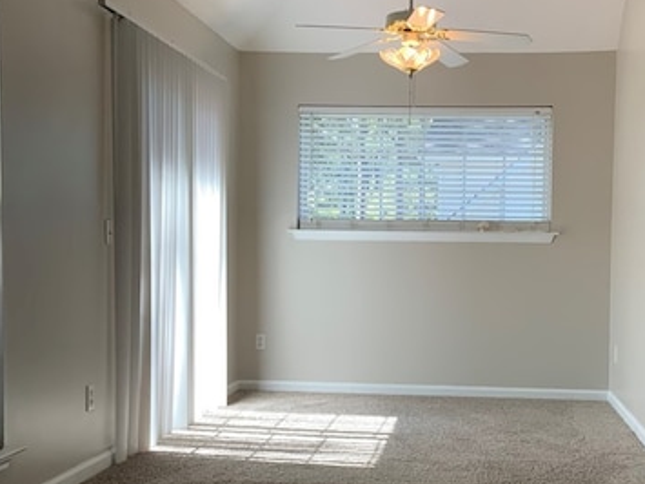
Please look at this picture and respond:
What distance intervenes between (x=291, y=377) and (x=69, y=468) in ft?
8.70

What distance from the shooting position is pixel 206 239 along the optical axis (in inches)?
215

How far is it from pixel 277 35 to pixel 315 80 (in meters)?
0.42

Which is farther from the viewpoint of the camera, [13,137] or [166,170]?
[166,170]

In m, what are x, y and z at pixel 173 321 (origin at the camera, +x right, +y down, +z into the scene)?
(-0.84, 0.45, 4.85)

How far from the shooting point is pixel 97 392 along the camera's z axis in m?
4.14

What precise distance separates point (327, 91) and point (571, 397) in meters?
2.91

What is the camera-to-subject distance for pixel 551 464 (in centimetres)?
418

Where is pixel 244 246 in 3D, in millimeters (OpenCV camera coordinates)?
(-581, 38, 6401)

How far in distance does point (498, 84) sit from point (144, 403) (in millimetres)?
3417

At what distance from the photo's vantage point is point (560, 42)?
19.7 ft

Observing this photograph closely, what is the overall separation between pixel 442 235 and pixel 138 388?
2606 millimetres

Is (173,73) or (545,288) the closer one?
(173,73)

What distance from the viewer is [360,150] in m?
6.33

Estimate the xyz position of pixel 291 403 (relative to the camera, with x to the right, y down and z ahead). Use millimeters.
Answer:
(-214, 1134, 5894)

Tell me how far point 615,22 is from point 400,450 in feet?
11.2

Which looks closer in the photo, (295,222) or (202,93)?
(202,93)

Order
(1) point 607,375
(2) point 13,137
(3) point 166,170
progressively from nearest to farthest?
(2) point 13,137, (3) point 166,170, (1) point 607,375

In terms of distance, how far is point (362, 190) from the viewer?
6.34m

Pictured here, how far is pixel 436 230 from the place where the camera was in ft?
20.4

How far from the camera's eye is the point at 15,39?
347cm

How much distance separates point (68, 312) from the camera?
3842mm

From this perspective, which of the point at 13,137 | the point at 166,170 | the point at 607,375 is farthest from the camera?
the point at 607,375
